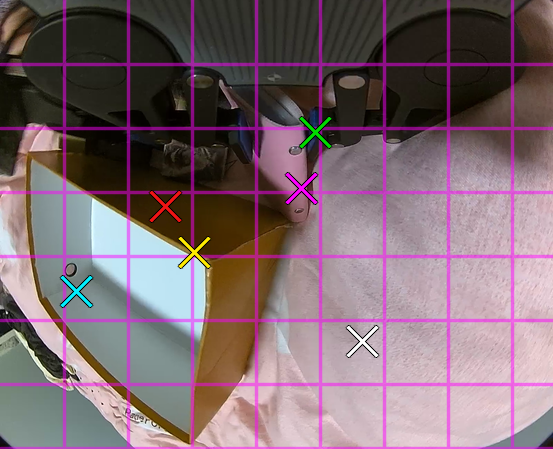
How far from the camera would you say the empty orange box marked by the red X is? 6.2 in
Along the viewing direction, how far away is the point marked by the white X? 4.0 in
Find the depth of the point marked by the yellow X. 4.5 in
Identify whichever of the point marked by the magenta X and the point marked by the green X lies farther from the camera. The point marked by the magenta X
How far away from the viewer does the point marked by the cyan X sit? 11.9 in
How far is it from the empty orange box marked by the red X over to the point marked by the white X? 5.5 in
